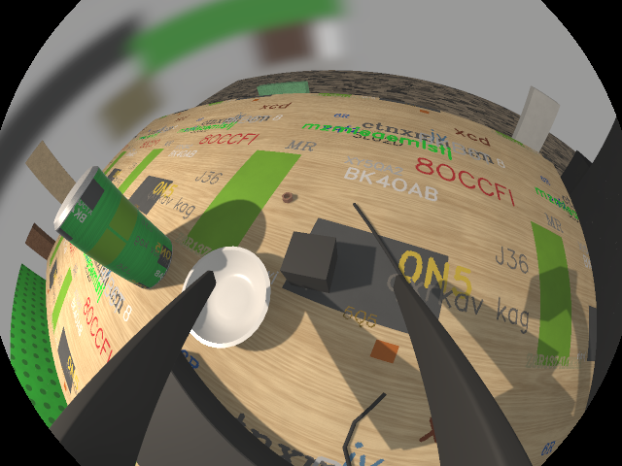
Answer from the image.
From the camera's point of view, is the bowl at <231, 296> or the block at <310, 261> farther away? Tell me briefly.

The bowl is farther.

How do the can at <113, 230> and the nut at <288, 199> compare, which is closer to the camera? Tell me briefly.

Closer: the can

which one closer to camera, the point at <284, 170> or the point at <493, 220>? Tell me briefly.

The point at <493, 220>, I think.

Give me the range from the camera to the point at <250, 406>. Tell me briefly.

Estimated at 100 millimeters.

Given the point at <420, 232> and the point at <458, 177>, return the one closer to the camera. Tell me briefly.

The point at <420, 232> is nearer.

